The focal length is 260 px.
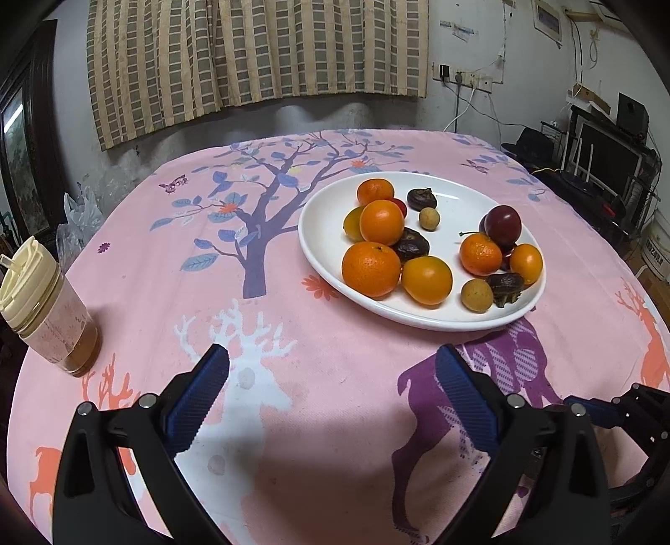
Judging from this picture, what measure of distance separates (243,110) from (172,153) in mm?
373

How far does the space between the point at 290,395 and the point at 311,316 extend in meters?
0.065

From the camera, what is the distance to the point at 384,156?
456mm

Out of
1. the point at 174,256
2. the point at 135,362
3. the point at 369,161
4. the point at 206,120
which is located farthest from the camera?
the point at 206,120

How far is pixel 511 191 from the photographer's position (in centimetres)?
35.7

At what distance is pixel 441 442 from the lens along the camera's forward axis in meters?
0.126

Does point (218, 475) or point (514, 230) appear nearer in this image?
point (218, 475)

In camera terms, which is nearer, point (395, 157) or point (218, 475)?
point (218, 475)

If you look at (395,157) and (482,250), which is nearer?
(482,250)

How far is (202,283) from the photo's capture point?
0.231 m

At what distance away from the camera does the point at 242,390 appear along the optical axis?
0.156 metres

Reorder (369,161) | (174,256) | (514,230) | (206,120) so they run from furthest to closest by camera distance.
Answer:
(206,120)
(369,161)
(174,256)
(514,230)

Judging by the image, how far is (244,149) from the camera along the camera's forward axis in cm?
52.0

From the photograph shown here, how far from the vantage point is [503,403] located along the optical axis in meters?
0.063

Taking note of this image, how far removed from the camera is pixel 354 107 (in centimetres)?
89.5

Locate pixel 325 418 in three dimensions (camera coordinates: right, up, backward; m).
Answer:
(-0.003, -0.088, -0.144)

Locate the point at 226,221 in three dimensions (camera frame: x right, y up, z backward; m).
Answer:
(-0.136, 0.071, -0.309)

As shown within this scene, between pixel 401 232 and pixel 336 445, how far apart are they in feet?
0.548

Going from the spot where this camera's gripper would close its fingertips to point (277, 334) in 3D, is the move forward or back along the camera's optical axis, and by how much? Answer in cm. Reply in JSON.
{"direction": "forward", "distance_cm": 5.8}

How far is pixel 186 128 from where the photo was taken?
2.720 ft

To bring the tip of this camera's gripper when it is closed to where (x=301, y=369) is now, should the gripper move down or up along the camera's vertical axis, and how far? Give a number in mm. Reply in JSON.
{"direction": "down", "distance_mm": 30}

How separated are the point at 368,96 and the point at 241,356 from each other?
1.077 meters

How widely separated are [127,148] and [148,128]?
0.201 meters

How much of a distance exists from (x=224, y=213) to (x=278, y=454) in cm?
29.6

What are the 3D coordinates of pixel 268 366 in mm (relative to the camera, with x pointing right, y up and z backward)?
(-45, -64, -171)

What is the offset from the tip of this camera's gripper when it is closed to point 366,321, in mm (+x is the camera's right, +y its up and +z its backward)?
(27, 0, -61)

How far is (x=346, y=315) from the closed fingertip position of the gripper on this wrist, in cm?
6.8
